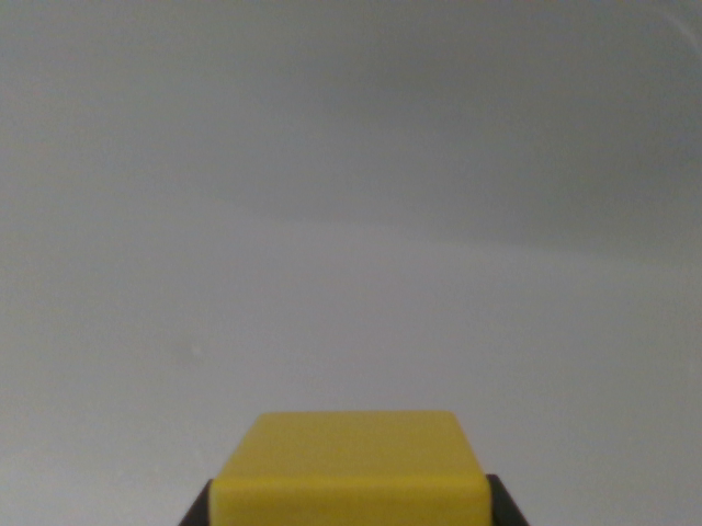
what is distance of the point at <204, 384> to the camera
0.315 meters
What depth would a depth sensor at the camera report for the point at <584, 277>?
0.304 meters
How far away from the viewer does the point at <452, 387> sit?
0.310 meters
